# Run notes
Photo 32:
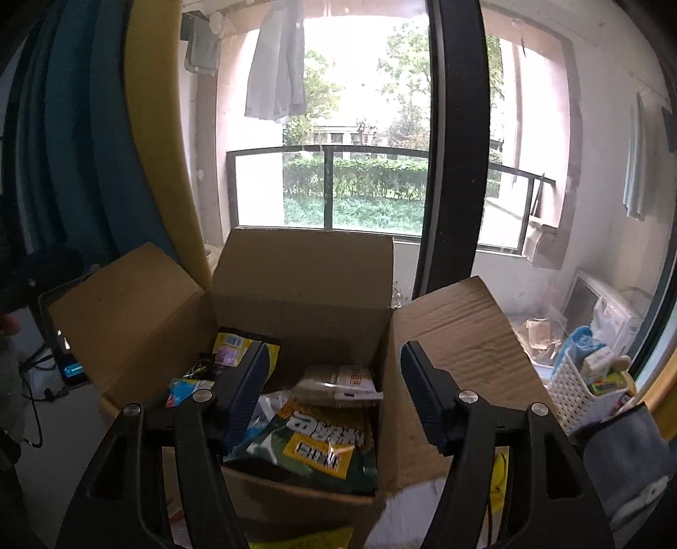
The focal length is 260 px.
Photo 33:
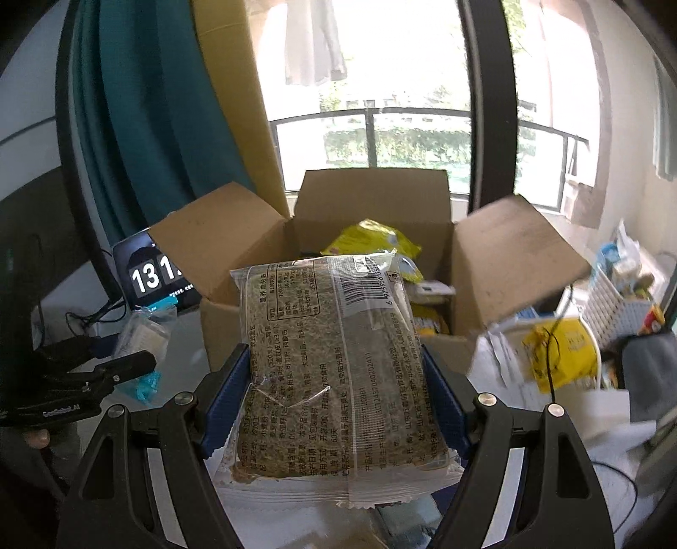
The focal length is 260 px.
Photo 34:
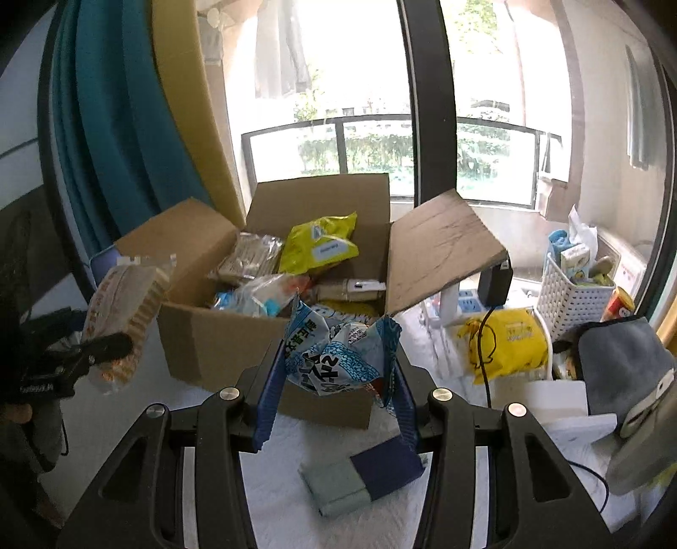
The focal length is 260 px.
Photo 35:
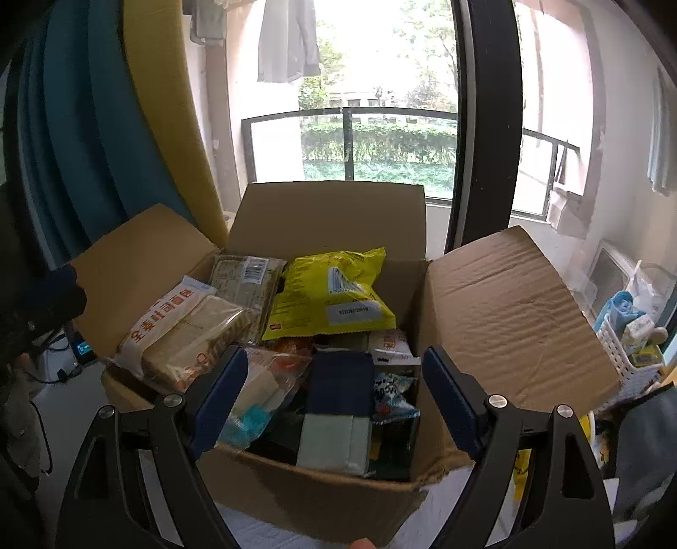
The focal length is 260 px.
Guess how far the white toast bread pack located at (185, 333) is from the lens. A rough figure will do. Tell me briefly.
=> About 192 millimetres.
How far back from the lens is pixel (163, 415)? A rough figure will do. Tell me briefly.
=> Approximately 60 millimetres.
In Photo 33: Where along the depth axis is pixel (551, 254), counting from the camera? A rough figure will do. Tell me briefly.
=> I'd say 178 millimetres.
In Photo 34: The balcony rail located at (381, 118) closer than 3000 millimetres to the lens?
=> Yes
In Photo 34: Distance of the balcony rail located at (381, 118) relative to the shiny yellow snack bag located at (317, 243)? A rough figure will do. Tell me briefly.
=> roughly 1628 millimetres
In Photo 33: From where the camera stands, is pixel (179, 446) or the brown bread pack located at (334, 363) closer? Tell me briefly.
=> Pixel (179, 446).
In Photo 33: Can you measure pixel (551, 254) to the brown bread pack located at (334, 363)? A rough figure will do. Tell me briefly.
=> About 222 millimetres.
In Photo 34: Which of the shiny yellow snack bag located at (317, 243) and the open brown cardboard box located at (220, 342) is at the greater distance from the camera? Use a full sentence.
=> The shiny yellow snack bag is the more distant one.
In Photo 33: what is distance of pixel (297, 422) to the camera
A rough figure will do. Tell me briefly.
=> 84 millimetres, roughly.
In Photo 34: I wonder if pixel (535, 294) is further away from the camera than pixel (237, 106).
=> No
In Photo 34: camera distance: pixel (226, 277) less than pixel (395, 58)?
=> Yes
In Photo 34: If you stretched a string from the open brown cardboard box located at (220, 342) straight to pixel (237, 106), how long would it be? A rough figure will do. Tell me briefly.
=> About 2050 millimetres, straight-line.
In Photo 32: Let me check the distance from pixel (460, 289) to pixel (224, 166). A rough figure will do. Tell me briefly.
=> They're about 1923 millimetres apart.
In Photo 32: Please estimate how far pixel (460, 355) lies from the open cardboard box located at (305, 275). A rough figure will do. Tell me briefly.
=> approx 230 millimetres
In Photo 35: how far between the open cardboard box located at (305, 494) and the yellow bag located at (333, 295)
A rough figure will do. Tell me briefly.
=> approx 162 millimetres
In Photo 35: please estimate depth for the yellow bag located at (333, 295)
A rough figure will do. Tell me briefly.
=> I'd estimate 229 millimetres.
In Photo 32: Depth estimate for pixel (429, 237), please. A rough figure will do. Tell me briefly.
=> It's 352 millimetres away.
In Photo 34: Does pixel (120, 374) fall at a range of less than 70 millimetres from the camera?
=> No
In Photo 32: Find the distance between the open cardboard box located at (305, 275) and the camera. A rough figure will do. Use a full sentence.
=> The camera is 357 millimetres from the open cardboard box located at (305, 275).
